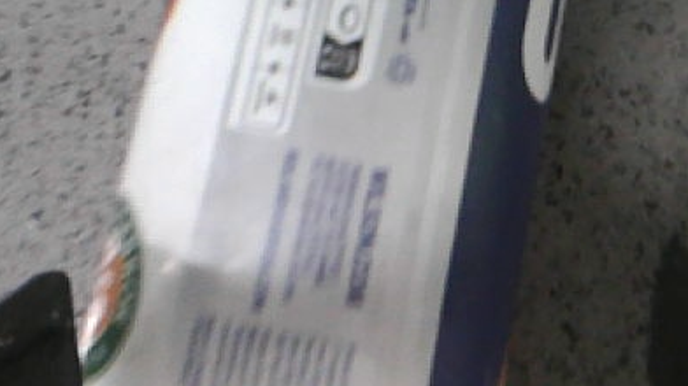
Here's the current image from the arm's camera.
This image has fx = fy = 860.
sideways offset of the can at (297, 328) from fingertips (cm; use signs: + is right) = -1.1
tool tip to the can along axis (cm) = 0.9
